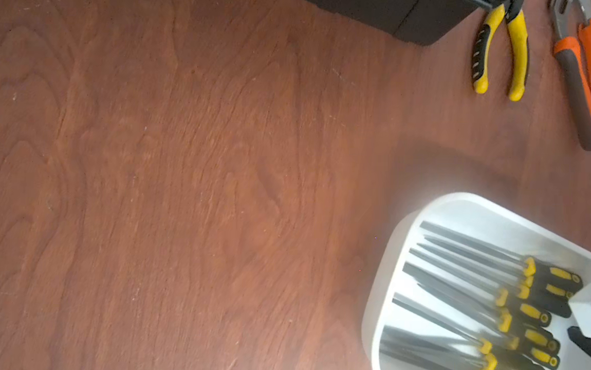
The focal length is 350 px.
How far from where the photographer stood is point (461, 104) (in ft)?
1.079

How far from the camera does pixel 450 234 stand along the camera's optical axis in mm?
309

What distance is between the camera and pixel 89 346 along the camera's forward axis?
10.83 inches

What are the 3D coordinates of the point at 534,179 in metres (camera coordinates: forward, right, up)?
(0.331, 0.250, 0.006)

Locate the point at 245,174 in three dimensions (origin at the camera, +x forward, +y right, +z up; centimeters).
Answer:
(30.0, -3.9, 0.6)

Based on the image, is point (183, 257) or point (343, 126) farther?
point (343, 126)

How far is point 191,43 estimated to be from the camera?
1.007 ft

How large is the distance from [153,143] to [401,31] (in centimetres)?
22.5

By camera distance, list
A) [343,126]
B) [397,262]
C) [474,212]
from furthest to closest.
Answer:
[343,126]
[474,212]
[397,262]

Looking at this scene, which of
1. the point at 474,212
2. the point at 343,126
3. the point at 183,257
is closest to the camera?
the point at 474,212

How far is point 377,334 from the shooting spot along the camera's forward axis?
0.763 feet

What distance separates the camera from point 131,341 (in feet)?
0.912

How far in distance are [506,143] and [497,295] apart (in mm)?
144

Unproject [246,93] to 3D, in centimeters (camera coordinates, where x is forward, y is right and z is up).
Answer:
(30.7, -3.7, 6.9)

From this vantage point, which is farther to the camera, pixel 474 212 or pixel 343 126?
pixel 343 126

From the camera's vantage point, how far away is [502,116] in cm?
33.3

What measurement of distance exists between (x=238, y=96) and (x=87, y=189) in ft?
0.431

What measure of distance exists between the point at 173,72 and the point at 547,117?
0.362 m

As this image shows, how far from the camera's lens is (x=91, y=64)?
0.298m

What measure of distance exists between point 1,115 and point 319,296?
26.4 centimetres

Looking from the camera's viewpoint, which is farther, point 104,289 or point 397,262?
point 104,289

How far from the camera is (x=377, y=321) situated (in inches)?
9.23

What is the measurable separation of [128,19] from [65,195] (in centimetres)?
13.4
